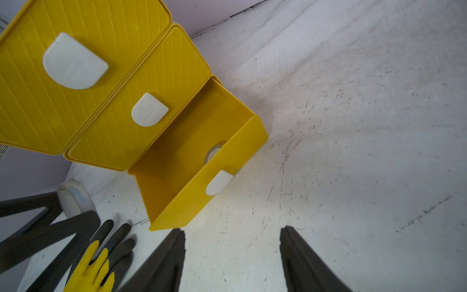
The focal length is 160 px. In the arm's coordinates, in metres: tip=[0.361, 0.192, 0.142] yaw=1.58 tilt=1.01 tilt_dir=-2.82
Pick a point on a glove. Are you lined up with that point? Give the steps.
Glove: pixel (90, 278)
Where the gripper would land if it went straight down: (278, 234)
Error right in the picture ≈ -0.309 m
Error up in the picture ≈ -0.062 m
Picture right, in the arm's axes = (cos(yaw), sin(yaw)) = (cos(1.58), sin(1.58)) = (-0.009, 1.000)
Picture up, in the arm's axes = (-sin(yaw), cos(yaw)) = (-1.000, -0.009)
Move = error right × picture right + error up × picture up = -0.309 × (-0.009, 1.000) + (-0.062) × (-1.000, -0.009) = (0.065, -0.308) m
Goal = tip + move = (0.361, 0.192) + (0.065, -0.308) = (0.426, -0.116) m
Length of the move = √(0.065² + (-0.308)²) = 0.315 m
Lined up (within 0.02 m)? 0.315 ≥ 0.02, so no
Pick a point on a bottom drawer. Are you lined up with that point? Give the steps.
Bottom drawer: pixel (174, 175)
Where the gripper would land if it went straight down: (278, 234)
Error right in the picture ≈ -0.170 m
Error up in the picture ≈ 0.086 m
Picture right, in the arm's axes = (cos(yaw), sin(yaw)) = (cos(1.58), sin(1.58)) = (-0.009, 1.000)
Picture up, in the arm's axes = (-sin(yaw), cos(yaw)) = (-1.000, -0.009)
Move = error right × picture right + error up × picture up = -0.170 × (-0.009, 1.000) + 0.086 × (-1.000, -0.009) = (-0.084, -0.171) m
Goal = tip + move = (0.361, 0.192) + (-0.084, -0.171) = (0.277, 0.021) m
Length of the move = √((-0.084)² + (-0.171)²) = 0.191 m
Lined up (within 0.02 m)? 0.191 ≥ 0.02, so no
